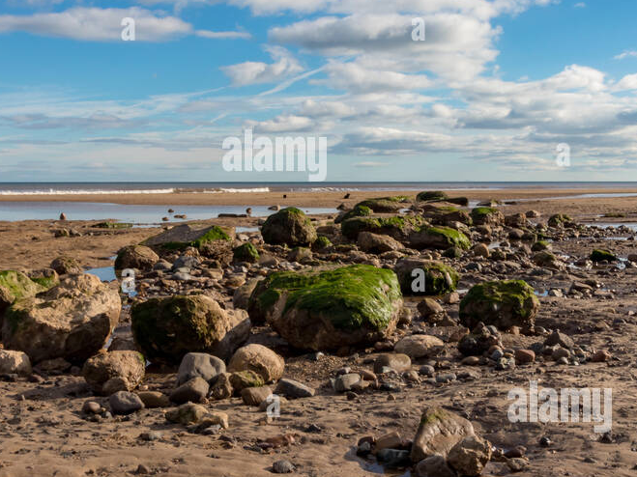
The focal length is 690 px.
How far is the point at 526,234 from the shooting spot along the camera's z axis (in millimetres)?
23151

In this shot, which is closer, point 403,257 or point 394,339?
point 394,339

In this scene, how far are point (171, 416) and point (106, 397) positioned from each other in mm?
1088

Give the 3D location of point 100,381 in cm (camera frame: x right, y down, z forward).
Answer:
(-223, 146, 702)

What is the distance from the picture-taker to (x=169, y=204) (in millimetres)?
50145

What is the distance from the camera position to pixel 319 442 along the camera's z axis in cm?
558

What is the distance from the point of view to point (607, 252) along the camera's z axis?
56.2ft

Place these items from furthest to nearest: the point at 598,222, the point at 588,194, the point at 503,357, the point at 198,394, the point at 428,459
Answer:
the point at 588,194 > the point at 598,222 > the point at 503,357 > the point at 198,394 > the point at 428,459

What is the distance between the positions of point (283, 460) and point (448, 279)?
791cm

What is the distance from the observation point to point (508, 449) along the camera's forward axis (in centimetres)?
540

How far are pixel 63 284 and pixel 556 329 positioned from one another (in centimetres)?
656

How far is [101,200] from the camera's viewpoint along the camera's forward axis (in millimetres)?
59023

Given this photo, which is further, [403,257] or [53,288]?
[403,257]

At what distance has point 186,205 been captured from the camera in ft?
161

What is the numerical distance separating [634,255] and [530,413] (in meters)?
12.4

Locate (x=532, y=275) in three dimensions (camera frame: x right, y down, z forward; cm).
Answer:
(433, 74, 1449)

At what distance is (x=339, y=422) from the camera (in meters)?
6.06

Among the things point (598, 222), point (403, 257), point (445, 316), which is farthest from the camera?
point (598, 222)

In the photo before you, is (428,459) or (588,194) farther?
(588,194)

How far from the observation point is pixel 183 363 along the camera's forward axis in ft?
23.5

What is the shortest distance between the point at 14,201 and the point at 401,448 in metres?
54.2

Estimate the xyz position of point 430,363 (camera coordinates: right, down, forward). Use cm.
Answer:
(124, 139, 791)

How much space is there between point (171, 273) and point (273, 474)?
9.80 meters
